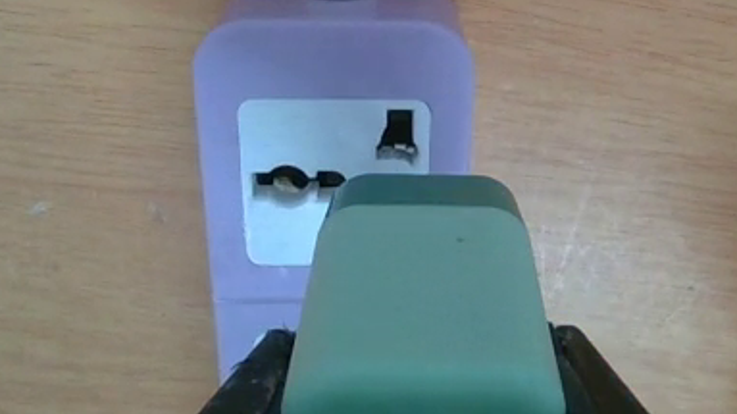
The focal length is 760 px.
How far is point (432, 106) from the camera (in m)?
0.132
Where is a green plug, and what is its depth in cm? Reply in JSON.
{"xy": [422, 409], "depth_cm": 6.8}
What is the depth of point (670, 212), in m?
0.178
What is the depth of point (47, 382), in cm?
18.6
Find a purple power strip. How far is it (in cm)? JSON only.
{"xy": [285, 43], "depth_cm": 12.7}
